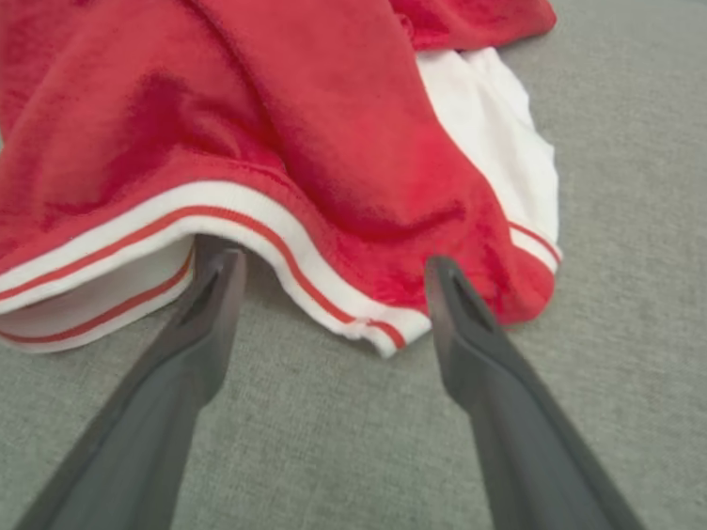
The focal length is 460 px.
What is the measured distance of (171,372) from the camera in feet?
0.250

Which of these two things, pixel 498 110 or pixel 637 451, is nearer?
pixel 637 451

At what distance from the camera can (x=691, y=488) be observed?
13.4cm

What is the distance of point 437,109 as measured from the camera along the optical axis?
0.630 ft

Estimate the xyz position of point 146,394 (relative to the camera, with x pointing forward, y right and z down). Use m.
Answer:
(0.072, -0.032, 0.020)

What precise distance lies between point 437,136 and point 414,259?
0.141 feet

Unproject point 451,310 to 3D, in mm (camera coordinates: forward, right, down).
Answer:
(90, 19, 9)

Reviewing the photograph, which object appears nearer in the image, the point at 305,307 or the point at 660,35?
the point at 305,307

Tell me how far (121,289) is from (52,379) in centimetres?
3.7

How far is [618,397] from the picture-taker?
0.145 metres

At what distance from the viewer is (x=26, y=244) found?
0.409 ft

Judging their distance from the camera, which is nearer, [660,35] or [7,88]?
[7,88]

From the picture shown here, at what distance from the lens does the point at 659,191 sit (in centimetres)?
18.6

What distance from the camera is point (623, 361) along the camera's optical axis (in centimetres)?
15.0

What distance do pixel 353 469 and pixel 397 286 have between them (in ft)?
0.185

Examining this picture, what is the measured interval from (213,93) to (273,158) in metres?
0.024

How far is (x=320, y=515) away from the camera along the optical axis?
130mm

